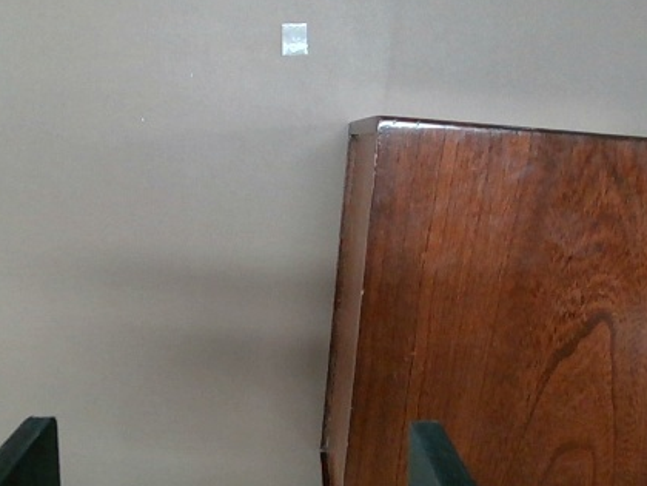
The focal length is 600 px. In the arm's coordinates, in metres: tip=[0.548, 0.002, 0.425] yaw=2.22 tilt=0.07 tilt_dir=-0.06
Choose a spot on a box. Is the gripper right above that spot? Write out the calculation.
Box: at (544, 343)
Spot straight below the gripper: (280, 211)
Error right in the image ≈ 0.177 m
Error up in the image ≈ -0.059 m
Image right, in the arm's axes = (cos(yaw), sin(yaw)) = (cos(2.22), sin(2.22)) = (-0.605, 0.797)
Image up, in the arm's axes = (-sin(yaw), cos(yaw)) = (-0.797, -0.605)
Move = error right * image right + error up * image up = 0.177 * (-0.605, 0.797) + (-0.059) * (-0.797, -0.605) = (-0.060, 0.177) m
New position = tip + move = (0.548, 0.002) + (-0.060, 0.177) = (0.488, 0.179) m
Distance to move = sqrt((-0.060)^2 + 0.177^2) = 0.187 m
Lined up (within 0.02 m)? 0.187 >= 0.02, so no
